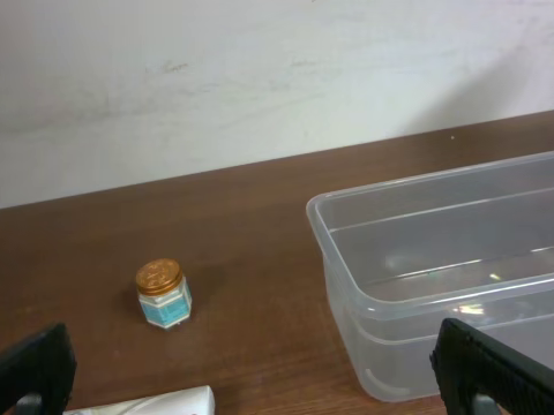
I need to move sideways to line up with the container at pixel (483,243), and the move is 206 millimeters to the right.
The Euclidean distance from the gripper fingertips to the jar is 237 millimeters.
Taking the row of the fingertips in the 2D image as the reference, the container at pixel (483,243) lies above it.
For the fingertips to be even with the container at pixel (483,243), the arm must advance 221 millimeters.
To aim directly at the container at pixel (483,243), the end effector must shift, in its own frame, down.
